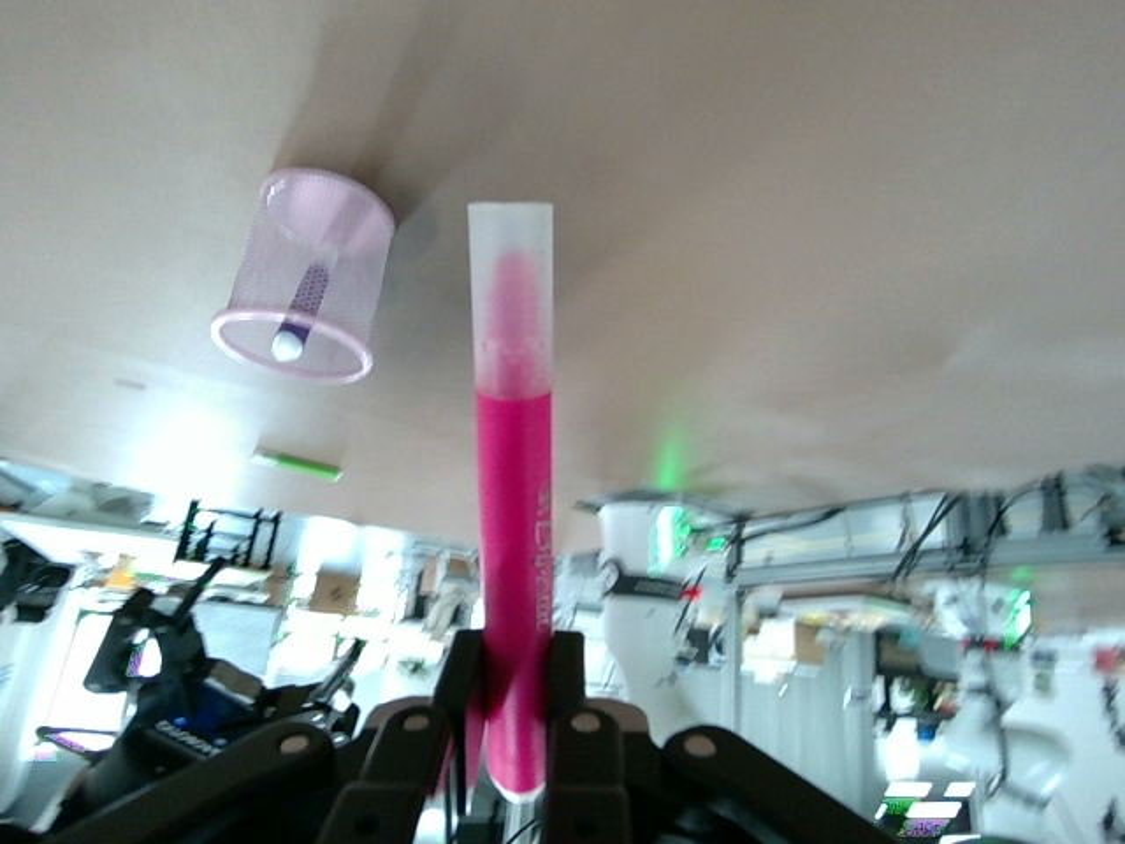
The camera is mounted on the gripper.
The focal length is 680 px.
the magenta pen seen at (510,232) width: 0.6 in
